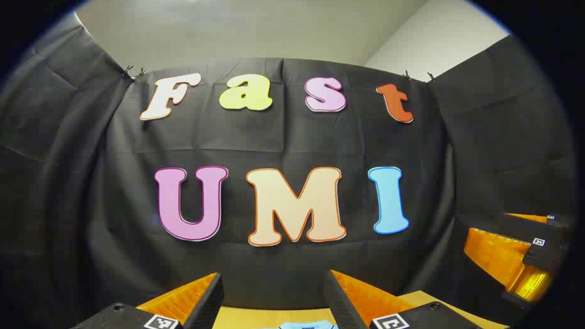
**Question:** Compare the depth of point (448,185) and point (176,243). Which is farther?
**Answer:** Point (448,185)

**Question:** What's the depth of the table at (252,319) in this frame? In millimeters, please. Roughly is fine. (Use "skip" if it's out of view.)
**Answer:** Approximately 468 millimeters

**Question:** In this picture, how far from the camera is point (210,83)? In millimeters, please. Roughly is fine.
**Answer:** Approximately 932 millimeters

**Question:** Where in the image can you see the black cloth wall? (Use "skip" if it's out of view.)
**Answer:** (276,147)

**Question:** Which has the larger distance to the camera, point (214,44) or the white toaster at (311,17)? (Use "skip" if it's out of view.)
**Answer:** skip

